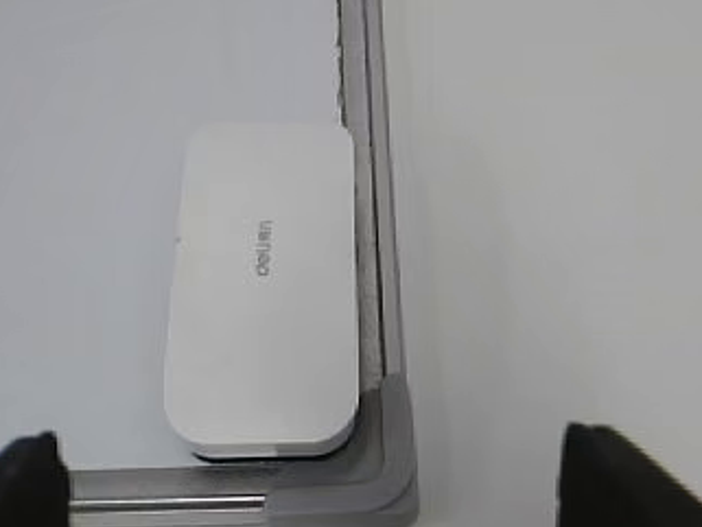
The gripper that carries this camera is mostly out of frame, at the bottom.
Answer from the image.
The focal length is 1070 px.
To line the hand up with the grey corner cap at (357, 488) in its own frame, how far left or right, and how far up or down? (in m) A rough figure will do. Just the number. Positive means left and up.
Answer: [-0.02, -0.12]
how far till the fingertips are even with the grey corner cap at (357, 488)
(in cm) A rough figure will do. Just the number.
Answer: 17
